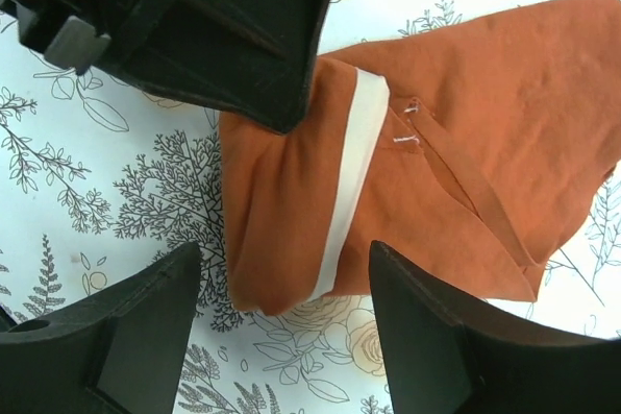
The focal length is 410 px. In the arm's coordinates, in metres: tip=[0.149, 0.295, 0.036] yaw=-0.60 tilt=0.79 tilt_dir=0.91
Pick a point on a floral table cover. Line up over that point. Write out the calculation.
Floral table cover: pixel (87, 174)
Spot straight below the gripper: (284, 252)
Error right in the picture ≈ -0.079 m
Error up in the picture ≈ 0.027 m
Picture right, in the arm's axes = (cos(yaw), sin(yaw)) = (cos(-0.60), sin(-0.60)) = (0.825, -0.565)
Picture up, in the arm's axes = (-sin(yaw), cos(yaw)) = (0.565, 0.825)
Move = error right × picture right + error up × picture up = -0.079 × (0.825, -0.565) + 0.027 × (0.565, 0.825) = (-0.050, 0.067) m
Target = tip + move = (0.149, 0.295) + (-0.050, 0.067) = (0.099, 0.362) m
Distance to move = √((-0.050)² + 0.067²) = 0.084 m
Lined up before the move (within 0.02 m)? 0.084 ≥ 0.02, so no
